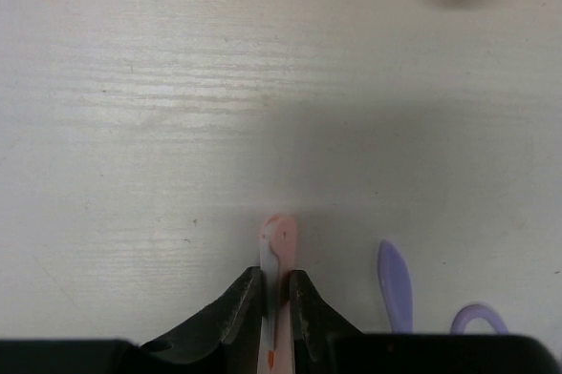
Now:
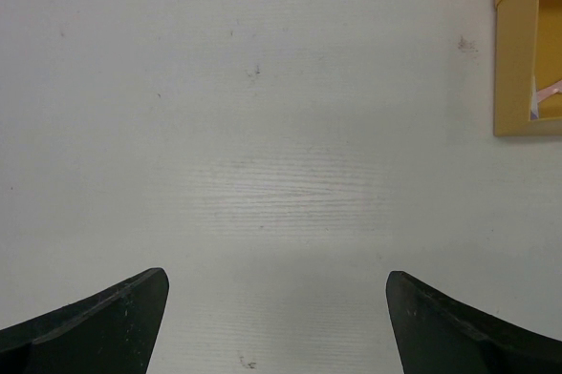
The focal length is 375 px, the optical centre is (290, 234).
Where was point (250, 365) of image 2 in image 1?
out of view
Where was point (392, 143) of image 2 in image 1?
out of view
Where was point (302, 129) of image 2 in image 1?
out of view
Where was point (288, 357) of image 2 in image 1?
out of view
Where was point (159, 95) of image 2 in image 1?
out of view
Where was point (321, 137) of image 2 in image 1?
out of view
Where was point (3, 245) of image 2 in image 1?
out of view
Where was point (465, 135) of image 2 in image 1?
out of view
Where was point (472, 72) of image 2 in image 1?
out of view
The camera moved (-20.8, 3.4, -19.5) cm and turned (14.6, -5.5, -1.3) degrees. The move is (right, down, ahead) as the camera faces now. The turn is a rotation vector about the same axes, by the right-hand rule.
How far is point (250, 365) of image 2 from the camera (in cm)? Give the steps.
Same point in image 1: out of view, so can't triangulate
Depth ≈ 34.9 cm
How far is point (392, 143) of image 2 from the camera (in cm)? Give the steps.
Same point in image 1: out of view, so can't triangulate
Depth ≈ 34.1 cm
